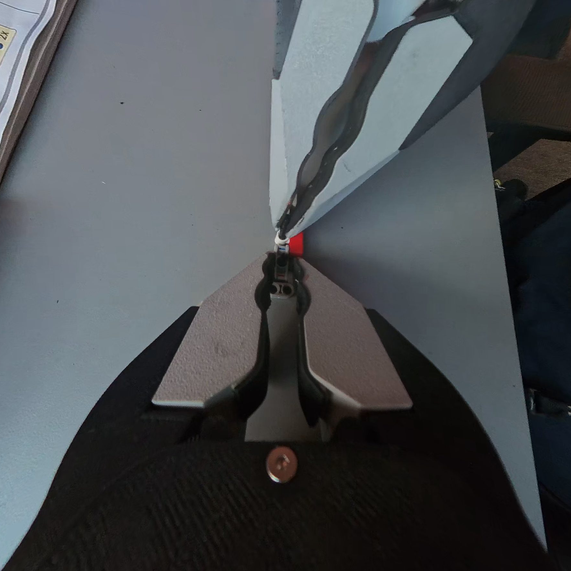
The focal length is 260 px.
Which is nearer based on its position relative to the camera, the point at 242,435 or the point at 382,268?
the point at 242,435

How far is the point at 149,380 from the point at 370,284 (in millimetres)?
133

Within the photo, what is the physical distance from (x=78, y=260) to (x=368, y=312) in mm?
144

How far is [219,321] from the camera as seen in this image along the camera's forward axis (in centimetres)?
8.8

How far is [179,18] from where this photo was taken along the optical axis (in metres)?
0.18

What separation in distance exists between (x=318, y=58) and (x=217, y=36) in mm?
141

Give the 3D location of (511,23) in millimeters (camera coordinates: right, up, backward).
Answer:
(81, 94, -92)

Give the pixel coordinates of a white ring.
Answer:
(280, 240)

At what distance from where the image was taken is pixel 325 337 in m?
0.08

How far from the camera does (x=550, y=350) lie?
20.8cm

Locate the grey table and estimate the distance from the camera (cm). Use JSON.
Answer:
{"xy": [126, 208], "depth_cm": 14.4}

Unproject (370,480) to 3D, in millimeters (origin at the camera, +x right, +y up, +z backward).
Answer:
(16, -36, -48)

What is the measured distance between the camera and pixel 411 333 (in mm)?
161

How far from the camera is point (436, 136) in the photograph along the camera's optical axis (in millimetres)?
204

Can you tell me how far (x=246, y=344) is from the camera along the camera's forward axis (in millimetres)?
81

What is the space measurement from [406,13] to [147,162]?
0.14 meters

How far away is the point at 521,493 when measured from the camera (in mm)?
150

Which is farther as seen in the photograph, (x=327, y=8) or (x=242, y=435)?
(x=242, y=435)

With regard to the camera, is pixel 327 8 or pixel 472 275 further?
pixel 472 275
